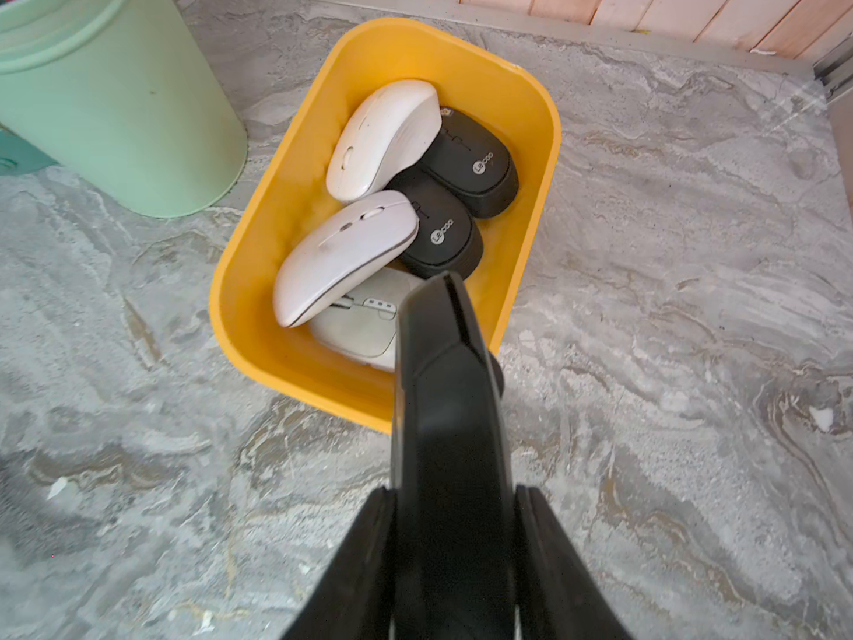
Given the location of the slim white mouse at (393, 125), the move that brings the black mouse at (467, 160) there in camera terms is 5.1 centimetres to the left, 1.5 centimetres up and 2.3 centimetres back.
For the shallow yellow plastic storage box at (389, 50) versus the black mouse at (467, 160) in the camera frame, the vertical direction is up.
